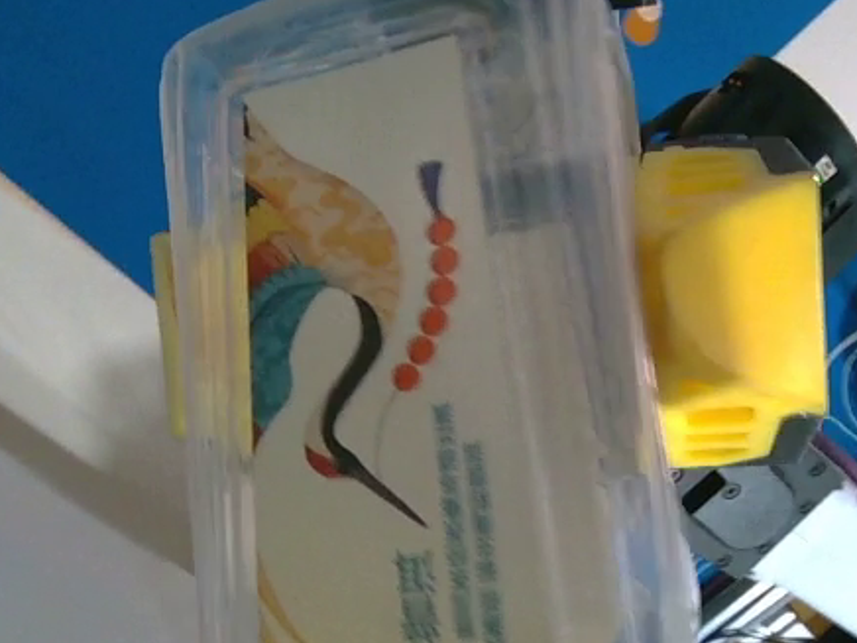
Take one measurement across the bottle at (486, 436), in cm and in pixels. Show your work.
Physical size ≈ 5.6 cm
Edges: (188, 464), (658, 421)
Size in pixels = √((658 - 188)² + (464 - 421)²) = 472 px
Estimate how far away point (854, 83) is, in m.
0.59
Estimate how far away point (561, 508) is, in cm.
8.1
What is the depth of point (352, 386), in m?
0.09
